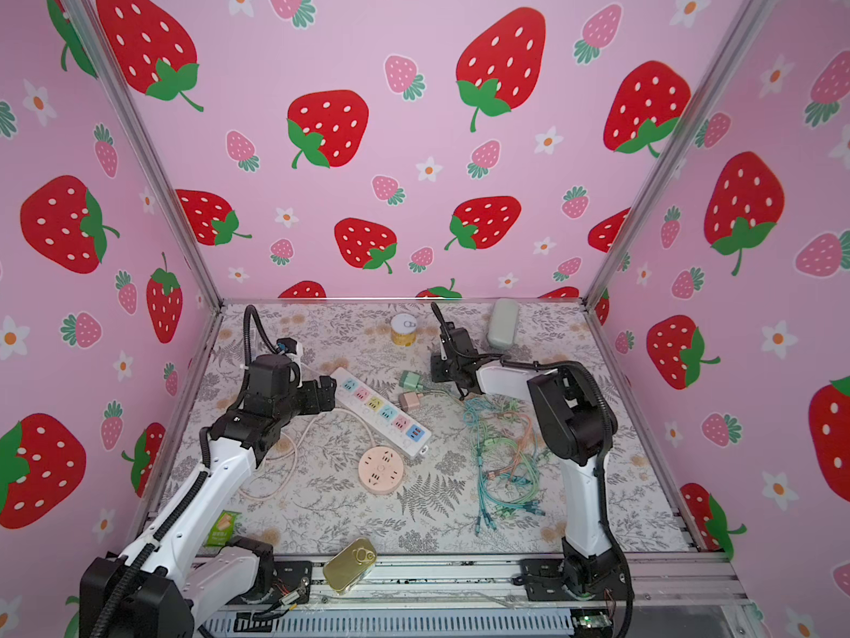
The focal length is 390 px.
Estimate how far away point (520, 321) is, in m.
1.191
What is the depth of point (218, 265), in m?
1.168
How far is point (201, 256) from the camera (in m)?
1.135
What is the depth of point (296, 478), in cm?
89.1
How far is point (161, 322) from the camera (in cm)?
98.1
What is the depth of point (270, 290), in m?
1.251
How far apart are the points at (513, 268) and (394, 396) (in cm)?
54.4
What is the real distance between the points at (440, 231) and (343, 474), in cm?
68.5
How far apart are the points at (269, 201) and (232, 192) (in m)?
0.091
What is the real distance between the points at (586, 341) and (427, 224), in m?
0.574
